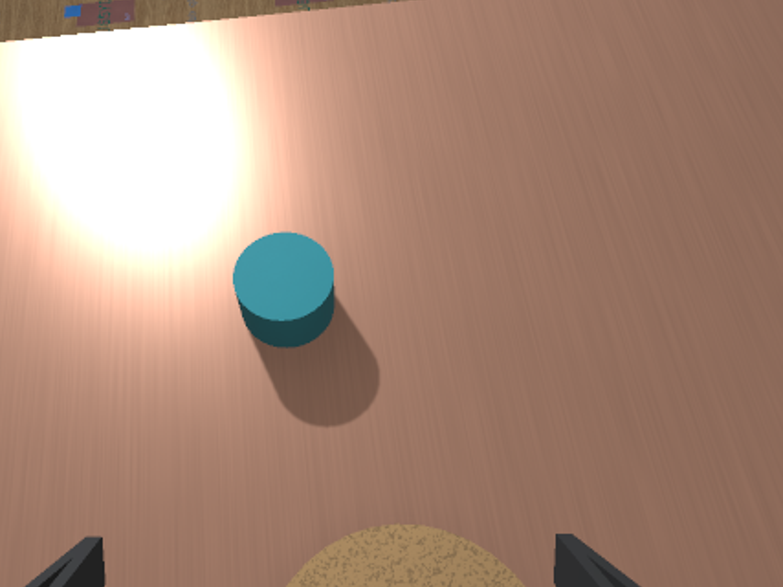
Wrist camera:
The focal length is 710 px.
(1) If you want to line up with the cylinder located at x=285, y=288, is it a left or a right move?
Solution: left
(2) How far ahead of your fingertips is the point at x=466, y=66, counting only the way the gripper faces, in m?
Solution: about 0.246m
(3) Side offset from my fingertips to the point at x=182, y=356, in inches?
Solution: left: 2.3in
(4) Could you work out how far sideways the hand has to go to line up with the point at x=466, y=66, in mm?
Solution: right: 71mm
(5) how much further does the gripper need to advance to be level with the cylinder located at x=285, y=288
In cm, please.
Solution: about 14.3cm
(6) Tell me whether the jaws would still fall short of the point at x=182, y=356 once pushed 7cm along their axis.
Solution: yes
